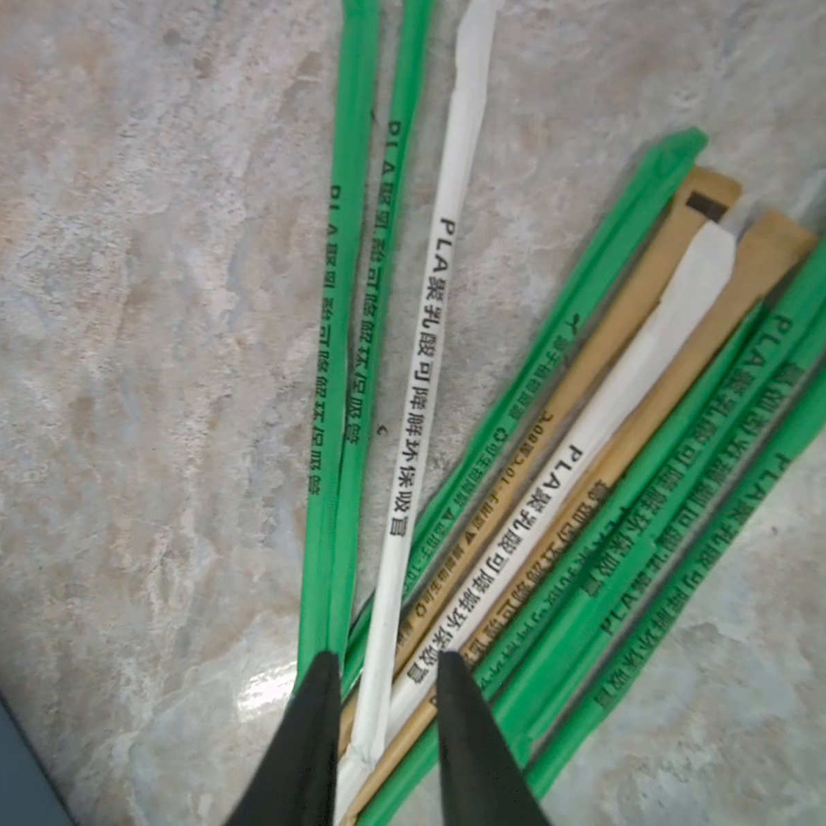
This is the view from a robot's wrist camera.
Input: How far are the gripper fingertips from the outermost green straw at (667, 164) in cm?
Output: 13.8
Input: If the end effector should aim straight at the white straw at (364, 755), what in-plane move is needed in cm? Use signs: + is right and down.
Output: -1.5, +8.3
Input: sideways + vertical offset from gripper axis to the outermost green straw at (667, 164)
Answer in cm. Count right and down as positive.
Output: +7.0, -8.8
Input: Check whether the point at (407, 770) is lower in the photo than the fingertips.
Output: yes
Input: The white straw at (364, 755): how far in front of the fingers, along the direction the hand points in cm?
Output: 3.1
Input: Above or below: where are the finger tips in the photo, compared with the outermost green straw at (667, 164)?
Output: below
